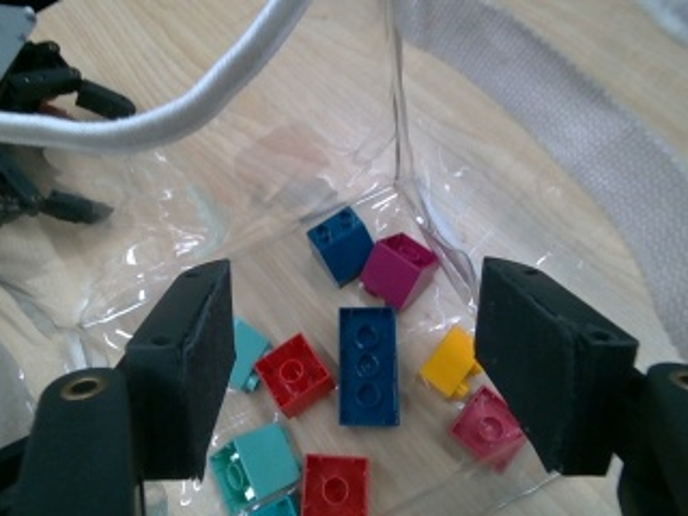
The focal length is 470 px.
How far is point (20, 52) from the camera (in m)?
0.317
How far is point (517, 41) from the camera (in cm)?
15.4
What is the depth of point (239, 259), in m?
0.309
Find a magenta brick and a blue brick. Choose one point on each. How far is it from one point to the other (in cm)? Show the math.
Magenta brick: pixel (403, 263), depth ≈ 25.7 cm
Blue brick: pixel (368, 385), depth ≈ 25.3 cm
Gap across the image ≈ 6.9 cm
Depth gap = 25.7 - 25.3 = 0.4 cm
Distance = √(gap across the image² + depth gap²) = √(6.9² + 0.4²) = 6.9 cm
